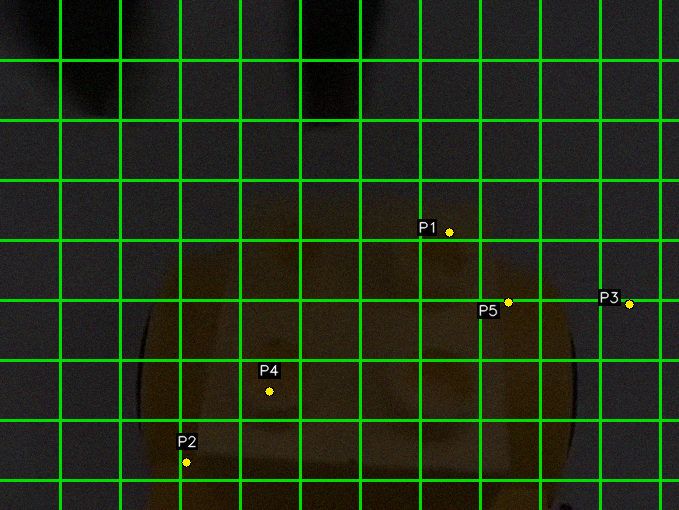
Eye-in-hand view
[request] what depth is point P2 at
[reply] 85mm
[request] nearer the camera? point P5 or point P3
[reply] point P5
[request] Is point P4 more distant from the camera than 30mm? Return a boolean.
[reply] true
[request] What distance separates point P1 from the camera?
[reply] 85mm
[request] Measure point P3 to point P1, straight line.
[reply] 67mm
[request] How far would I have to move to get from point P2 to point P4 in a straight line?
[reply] 20mm
